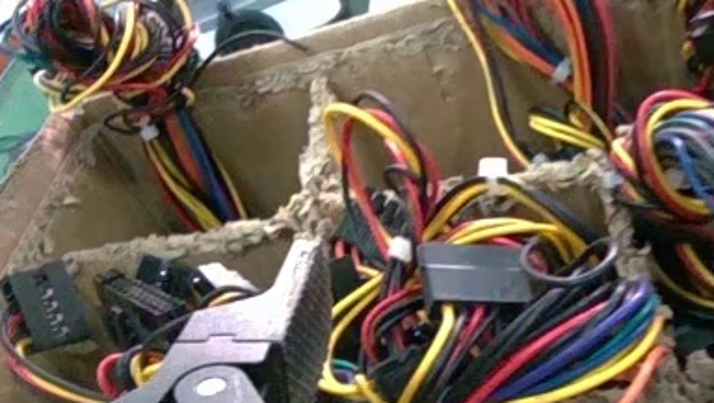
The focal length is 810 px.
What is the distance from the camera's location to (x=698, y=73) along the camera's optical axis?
0.243m

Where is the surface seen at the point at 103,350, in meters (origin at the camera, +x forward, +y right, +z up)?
(0.247, -0.072, -0.044)

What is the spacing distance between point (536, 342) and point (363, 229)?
7.6cm

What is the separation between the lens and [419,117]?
310mm

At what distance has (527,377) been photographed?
0.163 meters

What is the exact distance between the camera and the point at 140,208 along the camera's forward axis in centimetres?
34.2

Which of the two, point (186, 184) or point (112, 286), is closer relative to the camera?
point (112, 286)

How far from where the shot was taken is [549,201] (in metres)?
0.216

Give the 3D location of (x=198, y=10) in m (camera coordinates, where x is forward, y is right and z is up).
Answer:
(2.546, -0.461, 0.570)

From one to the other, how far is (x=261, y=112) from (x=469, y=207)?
119mm

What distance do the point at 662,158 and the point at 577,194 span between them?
33mm

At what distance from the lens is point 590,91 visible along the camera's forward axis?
27.2 centimetres

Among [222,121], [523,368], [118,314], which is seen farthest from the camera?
[222,121]

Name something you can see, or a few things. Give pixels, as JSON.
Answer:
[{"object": "wire bundles", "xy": [501, 322]}]

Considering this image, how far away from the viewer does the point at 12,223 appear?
28.9 cm

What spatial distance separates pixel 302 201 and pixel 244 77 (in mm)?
81

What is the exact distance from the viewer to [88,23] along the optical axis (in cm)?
26.8

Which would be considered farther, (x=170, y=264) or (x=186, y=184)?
(x=186, y=184)
